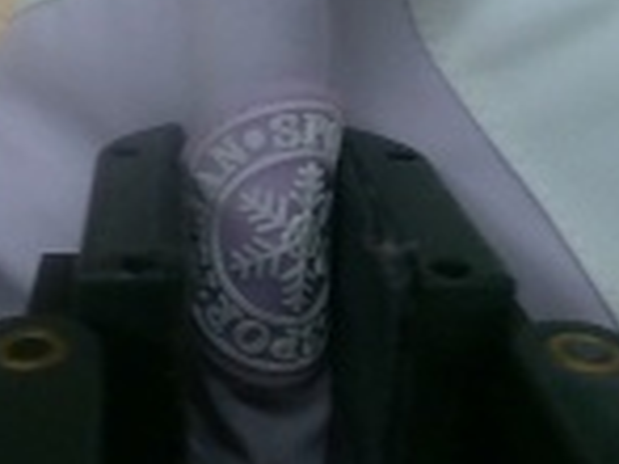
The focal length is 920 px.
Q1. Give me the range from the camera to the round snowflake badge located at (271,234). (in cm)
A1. ~9 cm

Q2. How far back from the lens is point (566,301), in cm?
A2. ~12 cm

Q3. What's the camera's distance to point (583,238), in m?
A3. ~0.12 m

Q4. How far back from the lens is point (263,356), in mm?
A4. ~90 mm

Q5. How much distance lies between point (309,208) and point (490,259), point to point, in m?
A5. ~0.02 m

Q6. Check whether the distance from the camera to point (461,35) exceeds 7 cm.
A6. yes

